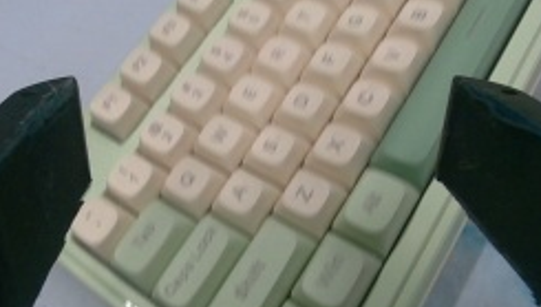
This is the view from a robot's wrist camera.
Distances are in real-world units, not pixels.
(1) Measure how far point (49, 43) and point (308, 268) are from each other. Tell me briefly.
Solution: The Euclidean distance from point (49, 43) to point (308, 268) measures 0.215 m.
(2) Please estimate how far point (219, 38) lies from point (531, 73). Use a full sentence.
Solution: The real-world distance between point (219, 38) and point (531, 73) is approximately 0.107 m.
(3) Which is more close to camera, point (49, 43) or point (308, 268)? Use a full sentence.
Solution: The nearer to the camera, of point (49, 43) and point (308, 268), is point (308, 268).
(4) Not the pixel distance, the real one: how far is point (142, 268) from point (288, 272)? Use a full sentence.
Solution: The vector from point (142, 268) to point (288, 272) has a length of 0.046 m.
(5) How far is point (288, 272) from me, looking through this camera? Tell me briefly.
Solution: The range from the camera to point (288, 272) is 0.139 m.
